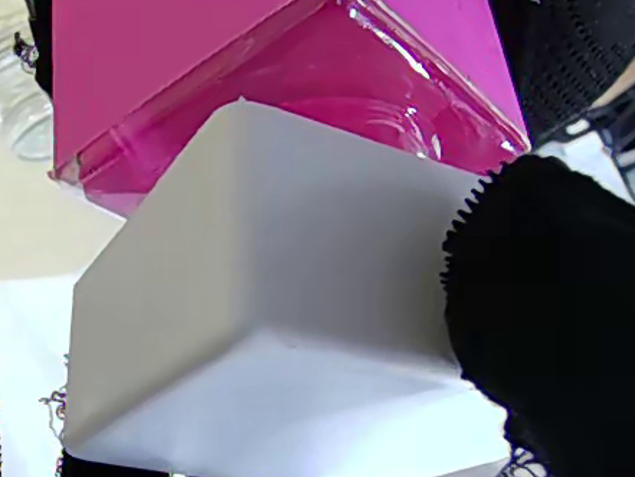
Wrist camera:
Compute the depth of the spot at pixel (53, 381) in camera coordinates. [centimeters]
83.1cm

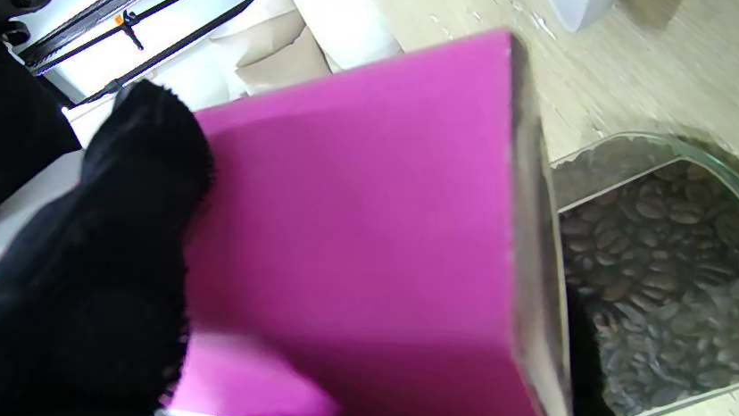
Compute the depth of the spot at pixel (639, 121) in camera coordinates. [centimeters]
25.5cm

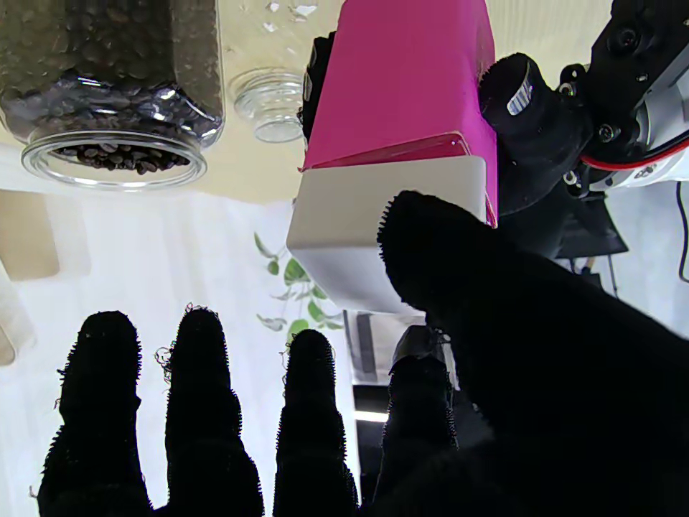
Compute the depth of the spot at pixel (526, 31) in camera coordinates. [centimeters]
36.2cm

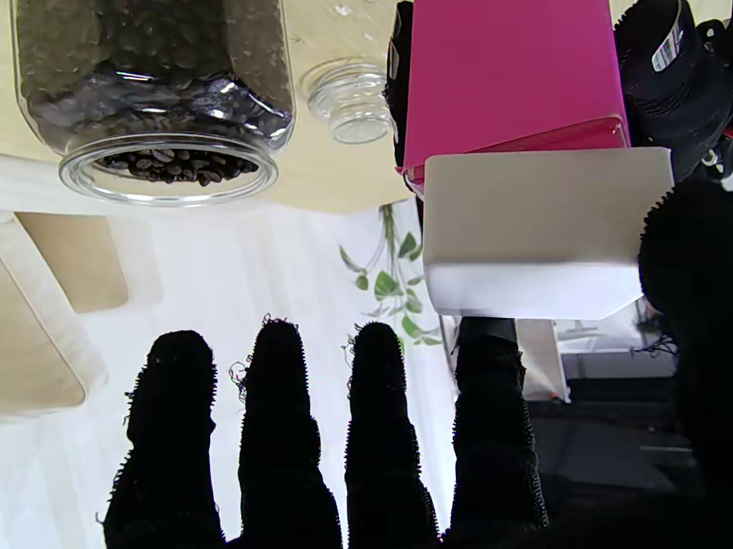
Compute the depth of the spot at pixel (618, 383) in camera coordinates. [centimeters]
378.7cm

